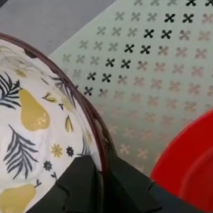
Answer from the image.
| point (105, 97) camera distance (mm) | 188 |
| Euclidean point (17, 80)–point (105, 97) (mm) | 69 |
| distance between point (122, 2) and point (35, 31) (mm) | 1195 |
